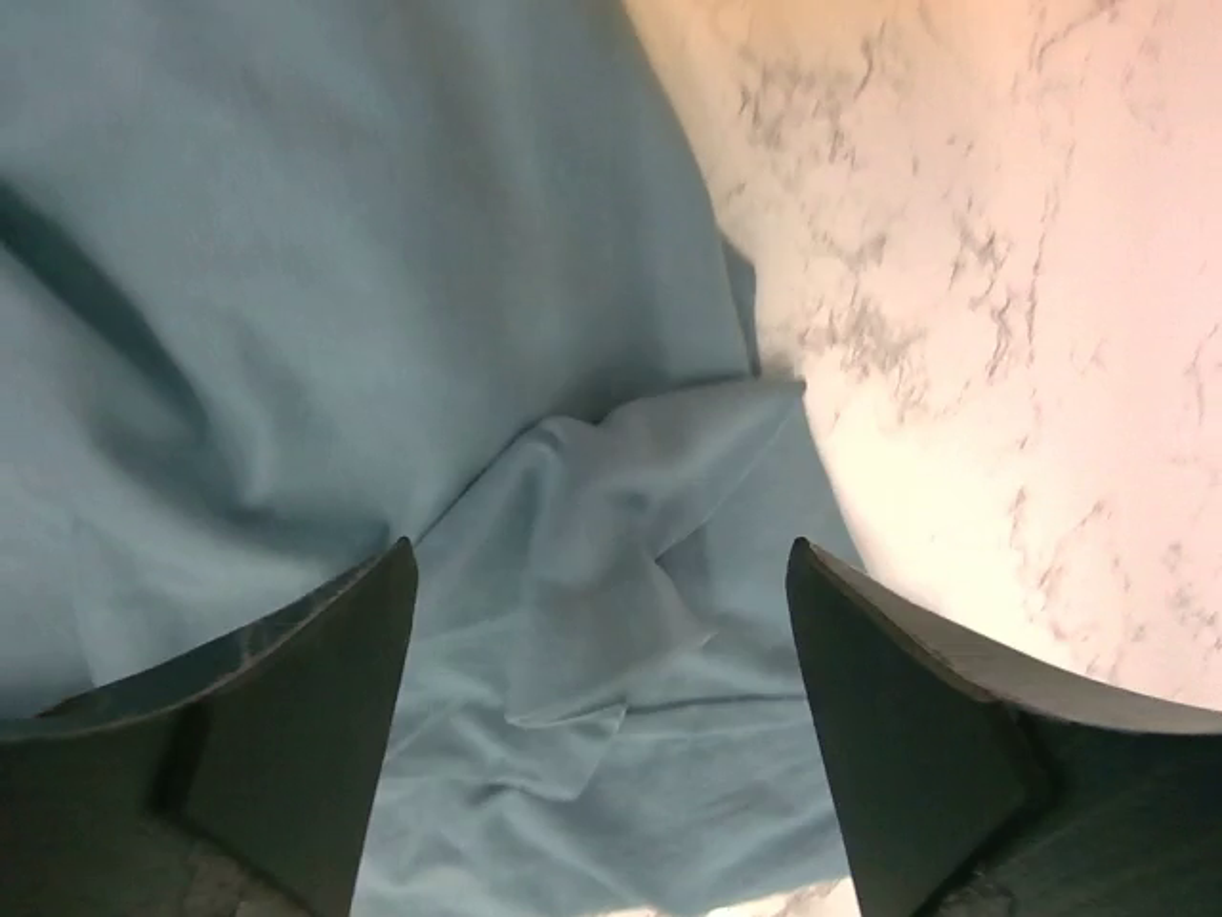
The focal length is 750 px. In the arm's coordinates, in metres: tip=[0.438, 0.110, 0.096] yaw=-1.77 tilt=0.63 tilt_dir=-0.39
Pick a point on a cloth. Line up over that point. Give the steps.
Cloth: at (363, 272)
Spot straight below the gripper: (565, 465)
Gap right in the image ≈ -0.053 m
Gap up in the image ≈ 0.058 m
Image right, in the arm's axes = (cos(yaw), sin(yaw)) = (cos(-1.77), sin(-1.77)) = (-0.198, -0.980)
Image up, in the arm's axes = (-sin(yaw), cos(yaw)) = (0.980, -0.198)
Move = gap right * image right + gap up * image up = -0.053 * (-0.198, -0.980) + 0.058 * (0.980, -0.198) = (0.067, 0.040) m
Target = tip + move = (0.438, 0.110) + (0.067, 0.040) = (0.505, 0.150) m
Distance to move = sqrt(0.067^2 + 0.040^2) = 0.078 m
Lined up to begin with (within 0.02 m)? 0.078 >= 0.02, so no
